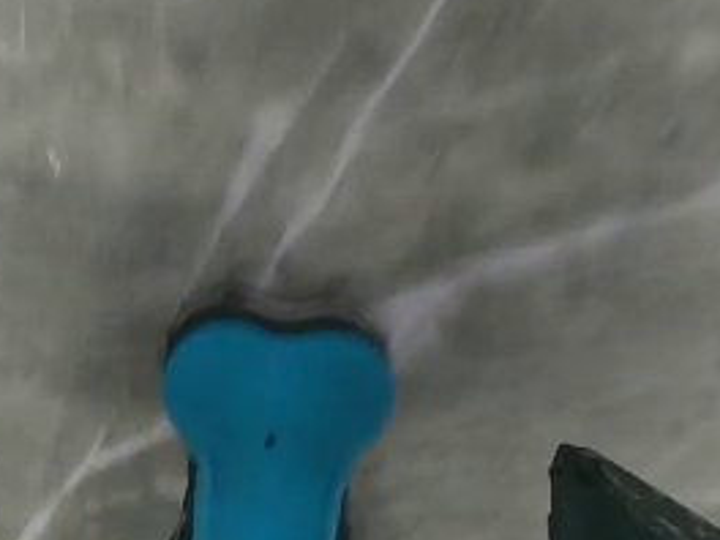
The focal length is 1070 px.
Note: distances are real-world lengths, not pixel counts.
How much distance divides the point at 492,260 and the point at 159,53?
6.8 centimetres

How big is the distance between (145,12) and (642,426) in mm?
122

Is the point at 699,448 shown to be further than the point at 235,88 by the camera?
Yes

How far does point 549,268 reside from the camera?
0.196 metres

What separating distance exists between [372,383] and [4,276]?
0.216 feet

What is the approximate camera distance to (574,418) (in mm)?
208

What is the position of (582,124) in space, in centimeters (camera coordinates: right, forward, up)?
(3.8, 18.6, 2.5)

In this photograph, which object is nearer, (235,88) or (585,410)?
(235,88)

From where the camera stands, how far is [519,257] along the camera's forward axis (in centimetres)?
19.4

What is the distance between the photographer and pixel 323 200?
7.26 inches

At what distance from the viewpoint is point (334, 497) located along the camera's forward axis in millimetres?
181

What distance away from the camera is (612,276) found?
0.198 meters

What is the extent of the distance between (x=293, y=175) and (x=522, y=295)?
0.157ft

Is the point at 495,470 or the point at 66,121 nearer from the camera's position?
the point at 66,121

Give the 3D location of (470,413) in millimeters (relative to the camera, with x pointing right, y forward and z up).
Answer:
(21, 204, -27)

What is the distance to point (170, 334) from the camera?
0.188 metres

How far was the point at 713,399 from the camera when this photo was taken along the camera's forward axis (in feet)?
0.692

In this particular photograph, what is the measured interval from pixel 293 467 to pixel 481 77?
0.237 ft

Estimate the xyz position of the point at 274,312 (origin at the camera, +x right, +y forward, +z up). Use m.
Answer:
(-0.016, 0.191, -0.008)

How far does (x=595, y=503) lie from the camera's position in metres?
0.131

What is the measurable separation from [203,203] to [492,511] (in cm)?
8.6
